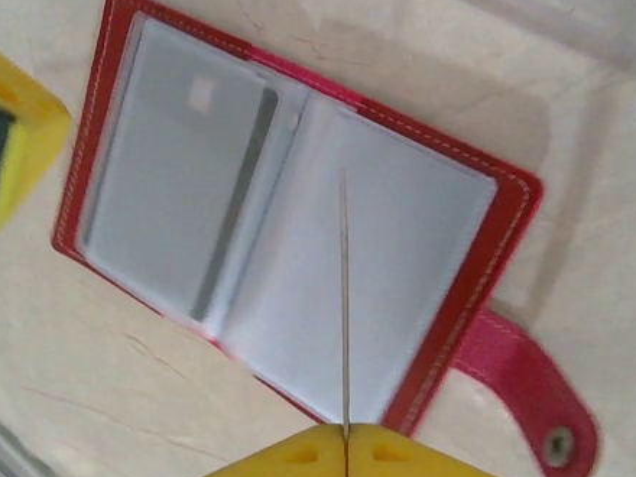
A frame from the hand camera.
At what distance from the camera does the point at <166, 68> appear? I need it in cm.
approximately 19.2 centimeters

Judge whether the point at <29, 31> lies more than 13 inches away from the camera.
no

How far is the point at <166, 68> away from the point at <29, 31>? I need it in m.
approximately 0.078 meters

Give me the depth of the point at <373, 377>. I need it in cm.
approximately 17.6 centimeters

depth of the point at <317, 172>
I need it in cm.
approximately 17.4 centimeters

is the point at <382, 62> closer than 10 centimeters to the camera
no

